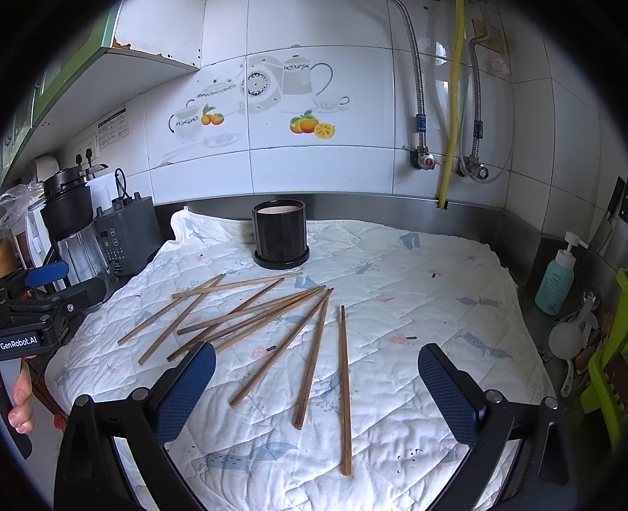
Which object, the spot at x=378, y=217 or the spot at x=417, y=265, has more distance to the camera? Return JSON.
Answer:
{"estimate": "spot at x=378, y=217"}
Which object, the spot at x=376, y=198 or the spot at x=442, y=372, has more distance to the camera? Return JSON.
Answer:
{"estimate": "spot at x=376, y=198"}
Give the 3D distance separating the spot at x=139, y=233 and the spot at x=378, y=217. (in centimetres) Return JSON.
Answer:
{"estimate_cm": 56.4}
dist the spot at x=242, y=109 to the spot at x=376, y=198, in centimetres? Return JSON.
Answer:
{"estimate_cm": 37.4}
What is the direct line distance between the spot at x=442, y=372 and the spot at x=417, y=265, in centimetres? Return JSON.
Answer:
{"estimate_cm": 40.3}
